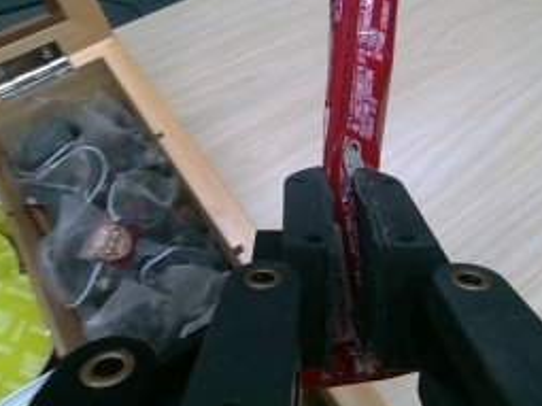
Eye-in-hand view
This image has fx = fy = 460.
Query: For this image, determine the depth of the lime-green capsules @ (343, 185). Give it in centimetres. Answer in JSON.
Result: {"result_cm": null}
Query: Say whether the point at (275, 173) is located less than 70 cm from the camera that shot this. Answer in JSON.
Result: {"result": true}
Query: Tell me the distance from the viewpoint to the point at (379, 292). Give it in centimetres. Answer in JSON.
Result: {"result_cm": 8.0}
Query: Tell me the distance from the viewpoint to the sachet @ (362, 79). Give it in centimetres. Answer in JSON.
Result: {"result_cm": 10.6}
